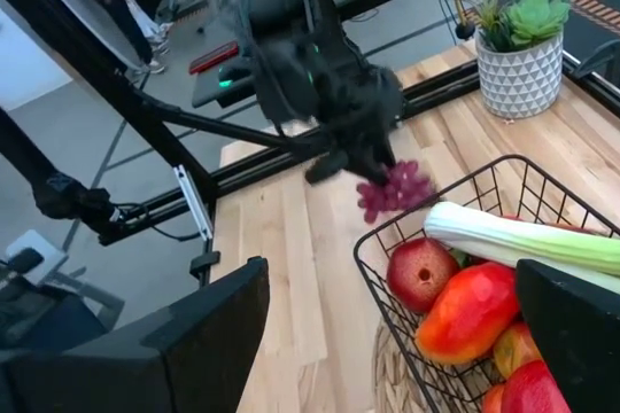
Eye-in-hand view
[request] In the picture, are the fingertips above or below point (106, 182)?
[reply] below
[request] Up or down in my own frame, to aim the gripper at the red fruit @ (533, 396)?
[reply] down
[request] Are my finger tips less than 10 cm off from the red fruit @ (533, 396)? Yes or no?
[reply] no
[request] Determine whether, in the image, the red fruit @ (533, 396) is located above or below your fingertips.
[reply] below
